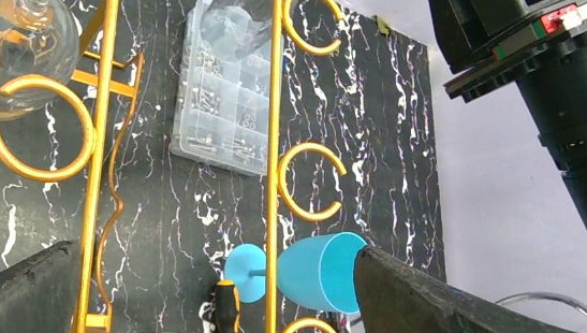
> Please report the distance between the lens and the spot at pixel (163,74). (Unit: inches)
22.0 inches
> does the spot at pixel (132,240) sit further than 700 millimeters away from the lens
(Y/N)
N
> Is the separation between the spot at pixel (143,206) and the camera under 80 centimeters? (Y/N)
Y
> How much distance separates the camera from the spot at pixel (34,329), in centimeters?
10.3 centimeters
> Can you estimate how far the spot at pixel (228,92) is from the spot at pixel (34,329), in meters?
0.490 meters
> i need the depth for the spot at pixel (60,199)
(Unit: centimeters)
44.4 centimeters
